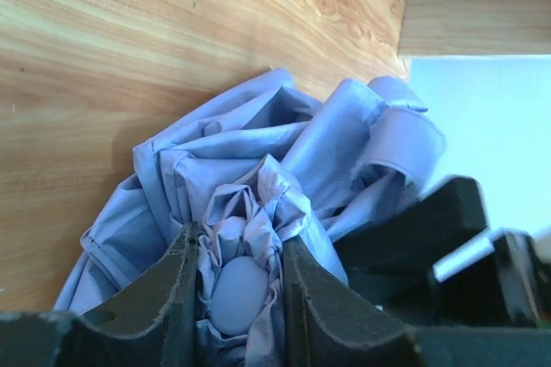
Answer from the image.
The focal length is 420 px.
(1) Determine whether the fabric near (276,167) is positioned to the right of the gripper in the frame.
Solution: Yes.
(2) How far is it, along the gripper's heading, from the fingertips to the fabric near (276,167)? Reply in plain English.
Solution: To be level with the fabric near (276,167), the gripper must still advance 2.4 centimeters.
